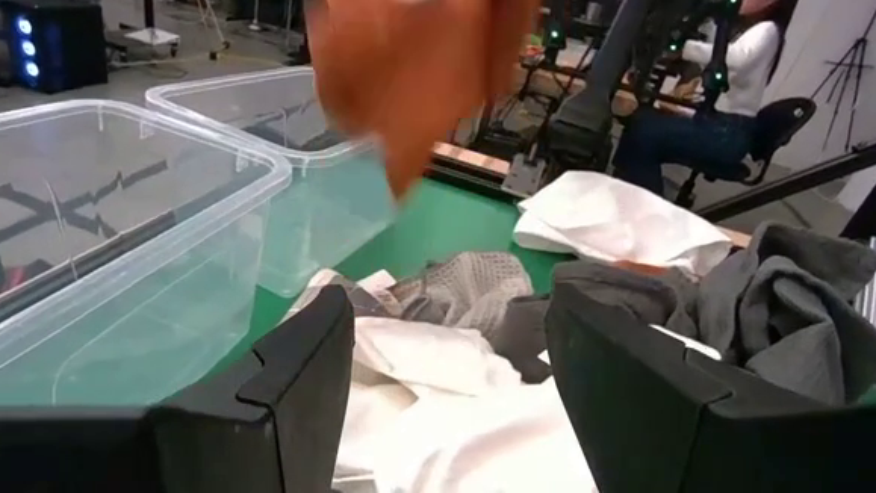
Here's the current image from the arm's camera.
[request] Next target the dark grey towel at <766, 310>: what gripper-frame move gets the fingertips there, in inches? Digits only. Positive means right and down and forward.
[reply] (+8.6, +3.9, +6.9)
